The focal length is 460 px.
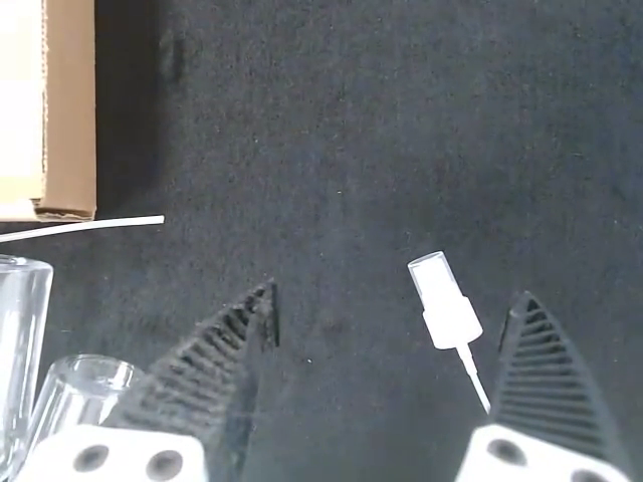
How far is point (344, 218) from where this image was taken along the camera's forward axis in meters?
0.22

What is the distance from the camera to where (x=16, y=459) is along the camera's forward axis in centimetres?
19.7

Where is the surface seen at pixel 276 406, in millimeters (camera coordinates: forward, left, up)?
(216, 19, -80)

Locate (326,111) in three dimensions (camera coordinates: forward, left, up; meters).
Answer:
(0.216, -0.005, 0.059)

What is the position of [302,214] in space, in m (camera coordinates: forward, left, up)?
(0.216, 0.006, 0.010)

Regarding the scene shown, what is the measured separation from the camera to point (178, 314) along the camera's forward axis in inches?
8.35

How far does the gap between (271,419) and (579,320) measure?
15.8 cm

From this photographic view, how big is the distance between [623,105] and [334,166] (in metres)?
0.15

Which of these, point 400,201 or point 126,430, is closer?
point 126,430

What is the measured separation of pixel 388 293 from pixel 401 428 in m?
0.07

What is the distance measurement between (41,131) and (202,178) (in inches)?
2.65

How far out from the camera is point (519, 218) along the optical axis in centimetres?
22.4

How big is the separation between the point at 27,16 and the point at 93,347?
5.42 inches

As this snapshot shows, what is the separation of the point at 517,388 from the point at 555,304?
0.16 metres

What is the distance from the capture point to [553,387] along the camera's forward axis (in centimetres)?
8.7

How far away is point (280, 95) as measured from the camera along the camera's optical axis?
21.4 centimetres

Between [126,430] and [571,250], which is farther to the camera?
[571,250]

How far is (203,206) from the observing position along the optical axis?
0.696 feet

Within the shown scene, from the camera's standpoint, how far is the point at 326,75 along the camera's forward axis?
0.21m

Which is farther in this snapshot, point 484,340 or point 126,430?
point 484,340

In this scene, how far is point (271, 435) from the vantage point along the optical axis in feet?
0.71
